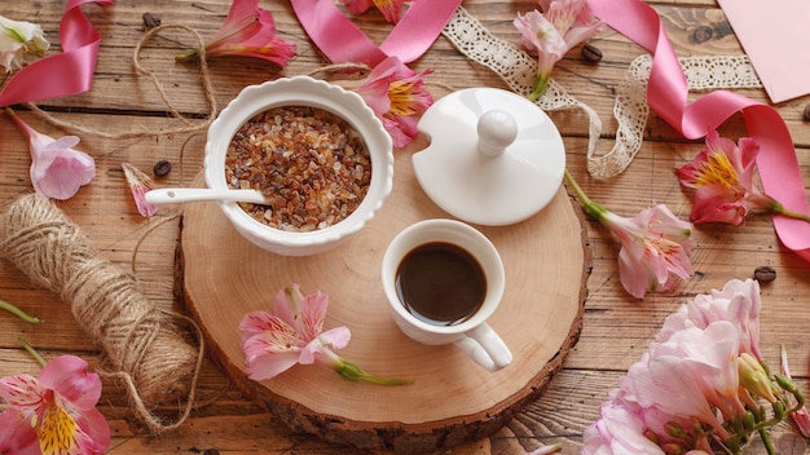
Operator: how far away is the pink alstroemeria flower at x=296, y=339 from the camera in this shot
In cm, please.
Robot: 67.5 cm
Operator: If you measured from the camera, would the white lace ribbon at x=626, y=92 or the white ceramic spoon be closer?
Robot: the white ceramic spoon
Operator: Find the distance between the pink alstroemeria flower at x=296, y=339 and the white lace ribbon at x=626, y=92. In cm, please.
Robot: 27.0 cm
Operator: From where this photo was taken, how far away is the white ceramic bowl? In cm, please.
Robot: 69.1 cm
